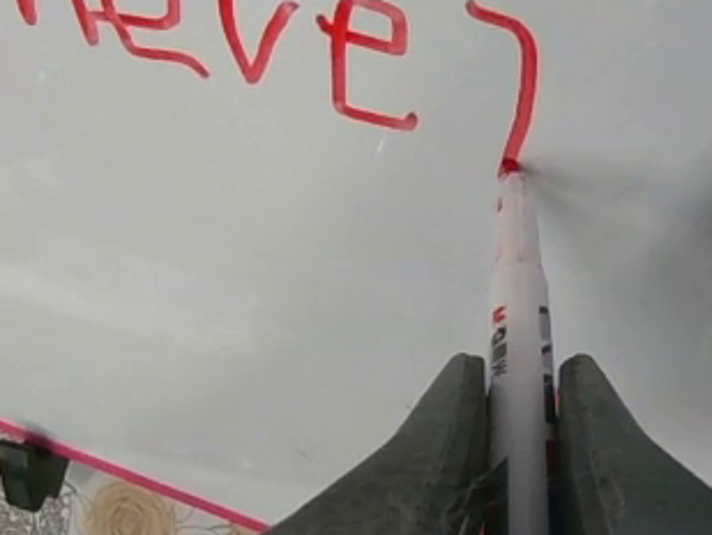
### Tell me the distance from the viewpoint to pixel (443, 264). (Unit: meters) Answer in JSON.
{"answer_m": 0.219}

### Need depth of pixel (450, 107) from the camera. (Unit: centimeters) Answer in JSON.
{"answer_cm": 19.0}

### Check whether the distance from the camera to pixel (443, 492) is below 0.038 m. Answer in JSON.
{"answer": false}

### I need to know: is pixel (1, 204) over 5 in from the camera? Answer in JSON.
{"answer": true}

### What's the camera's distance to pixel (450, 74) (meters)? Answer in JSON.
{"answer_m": 0.185}

